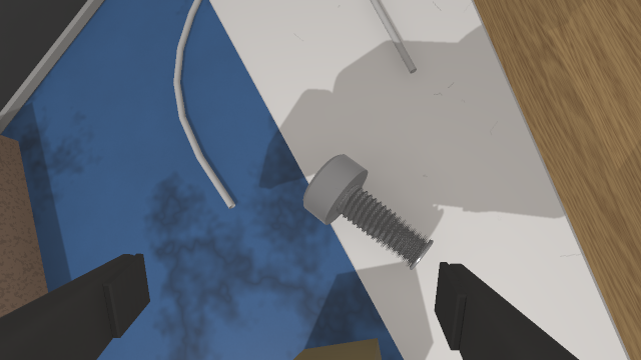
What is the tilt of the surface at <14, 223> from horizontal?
90°
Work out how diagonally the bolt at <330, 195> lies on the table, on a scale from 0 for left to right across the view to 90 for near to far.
39°
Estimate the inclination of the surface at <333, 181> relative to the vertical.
88°
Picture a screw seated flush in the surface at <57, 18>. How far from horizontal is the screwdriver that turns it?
90°
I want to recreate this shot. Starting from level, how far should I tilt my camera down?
73°
